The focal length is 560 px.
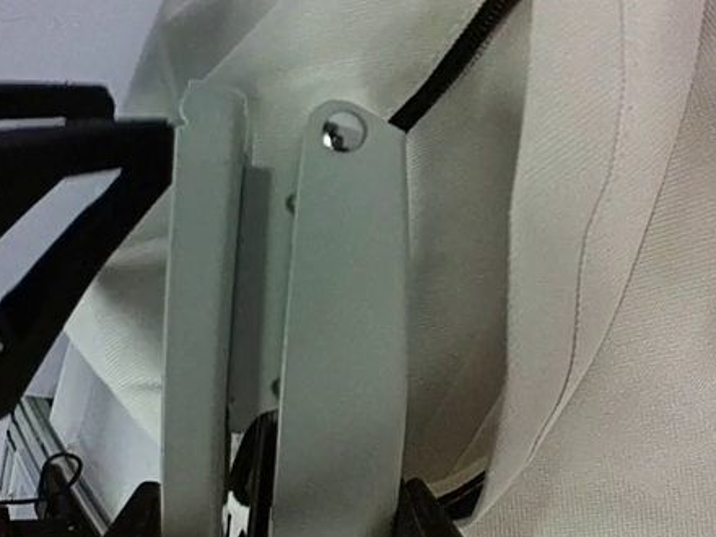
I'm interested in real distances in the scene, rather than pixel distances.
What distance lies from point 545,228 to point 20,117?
138mm

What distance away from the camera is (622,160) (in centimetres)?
9.7

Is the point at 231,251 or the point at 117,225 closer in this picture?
the point at 231,251

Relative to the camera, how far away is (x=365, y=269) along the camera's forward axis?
0.267 feet

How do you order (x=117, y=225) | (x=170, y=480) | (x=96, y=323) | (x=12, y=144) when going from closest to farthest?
(x=170, y=480) < (x=12, y=144) < (x=117, y=225) < (x=96, y=323)

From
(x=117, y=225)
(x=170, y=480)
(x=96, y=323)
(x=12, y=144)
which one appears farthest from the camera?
(x=96, y=323)

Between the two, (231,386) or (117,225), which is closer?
(231,386)

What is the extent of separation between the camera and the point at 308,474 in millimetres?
76

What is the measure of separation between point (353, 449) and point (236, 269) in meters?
0.032

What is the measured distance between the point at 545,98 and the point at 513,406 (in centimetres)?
6.1

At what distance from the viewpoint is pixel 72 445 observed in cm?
50.3

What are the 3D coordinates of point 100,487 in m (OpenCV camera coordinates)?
(-0.233, 0.210, 0.458)

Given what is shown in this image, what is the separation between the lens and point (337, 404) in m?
0.078

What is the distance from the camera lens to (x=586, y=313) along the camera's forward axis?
106 millimetres

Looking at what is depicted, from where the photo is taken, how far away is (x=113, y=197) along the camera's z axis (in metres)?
0.123

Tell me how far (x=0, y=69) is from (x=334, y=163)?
1.610 feet

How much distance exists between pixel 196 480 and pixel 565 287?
7.4cm

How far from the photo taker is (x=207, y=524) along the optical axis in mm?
74

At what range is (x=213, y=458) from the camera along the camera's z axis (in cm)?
7.6

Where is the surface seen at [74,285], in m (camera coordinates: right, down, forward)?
(-0.066, 0.005, 0.119)

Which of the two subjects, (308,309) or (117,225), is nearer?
(308,309)

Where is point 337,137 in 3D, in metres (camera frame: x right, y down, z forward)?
(-0.003, -0.019, 0.082)
